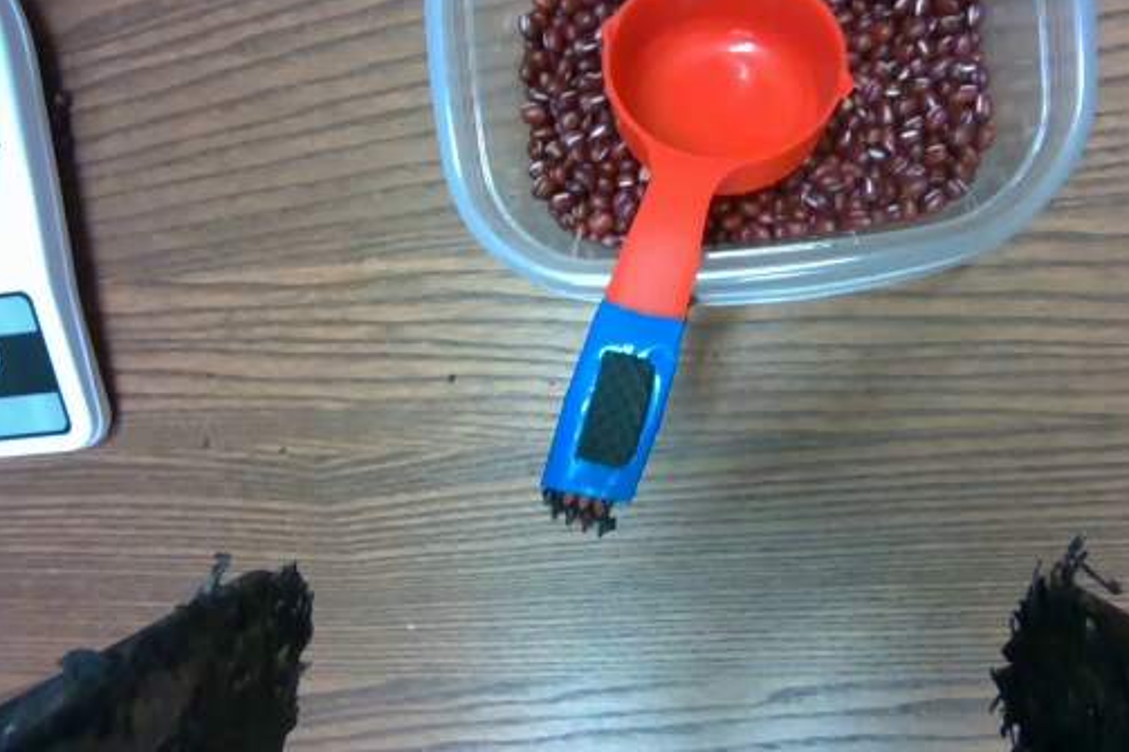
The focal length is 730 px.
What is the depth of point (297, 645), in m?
0.092
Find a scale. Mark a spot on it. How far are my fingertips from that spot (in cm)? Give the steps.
Where the fingertips would meet: pixel (666, 612), depth ≈ 9.5 cm
Scale: pixel (32, 407), depth ≈ 27.6 cm
Ahead = object depth - fingertip depth = 27.6 - 9.5 = 18.1 cm
Right of the fingertips ≈ -24.2 cm
Down from the fingertips ≈ -1.1 cm
Total distance = √(ahead² + right² + down²) = √(18.1² + (-24.2)² + (-1.1)²) = 30.2 cm
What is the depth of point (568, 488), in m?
0.167
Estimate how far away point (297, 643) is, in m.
0.092
